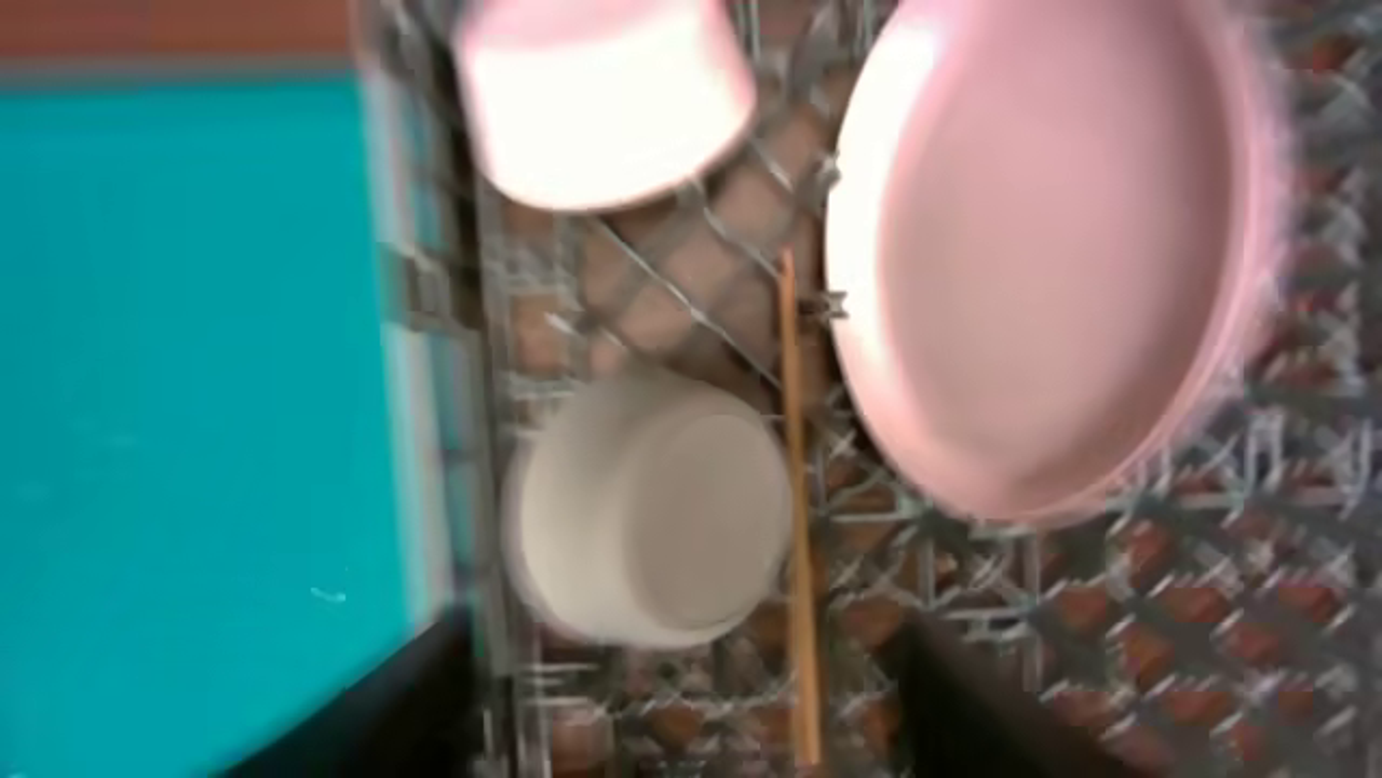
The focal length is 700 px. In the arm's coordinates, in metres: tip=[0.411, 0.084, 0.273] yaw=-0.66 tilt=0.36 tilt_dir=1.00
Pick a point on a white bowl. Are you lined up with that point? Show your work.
White bowl: pixel (651, 487)
Going straight down, the gripper lands at: (701, 445)
Offset right in the image ≈ -0.018 m
Offset up in the image ≈ -0.013 m
Image right, in the arm's axes = (cos(yaw), sin(yaw)) = (cos(-0.66), sin(-0.66)) = (0.790, -0.613)
Image up, in the arm's axes = (-sin(yaw), cos(yaw)) = (0.613, 0.790)
Move = offset right × image right + offset up × image up = -0.018 × (0.790, -0.613) + (-0.013) × (0.613, 0.790) = (-0.022, 0.001) m
Goal = tip + move = (0.411, 0.084) + (-0.022, 0.001) = (0.389, 0.085) m
Length of the move = √((-0.022)² + 0.001²) = 0.022 m
Lined up (within 0.02 m)? 0.022 ≥ 0.02, so no
